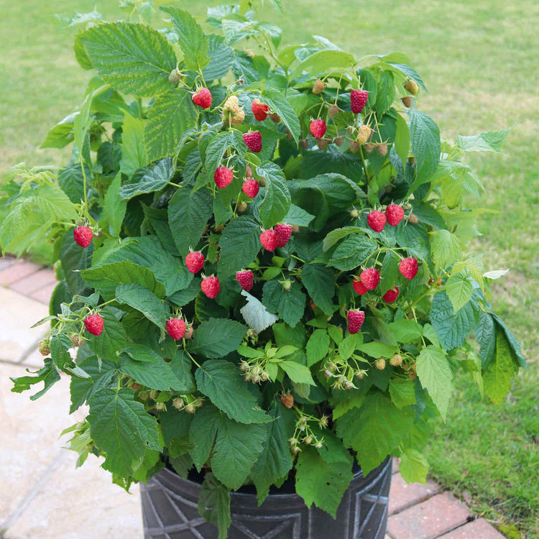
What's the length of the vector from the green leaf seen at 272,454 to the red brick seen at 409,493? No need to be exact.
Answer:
about 0.6 m
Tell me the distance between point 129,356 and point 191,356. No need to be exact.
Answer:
about 0.1 m
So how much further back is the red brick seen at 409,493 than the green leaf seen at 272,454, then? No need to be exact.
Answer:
about 0.5 m
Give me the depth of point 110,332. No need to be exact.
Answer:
about 1.2 m
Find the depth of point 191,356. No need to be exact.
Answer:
about 1.3 m
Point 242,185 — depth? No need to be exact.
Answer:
about 1.2 m
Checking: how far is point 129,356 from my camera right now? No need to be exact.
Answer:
about 1.2 m
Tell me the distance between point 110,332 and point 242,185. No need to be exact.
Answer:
about 0.2 m
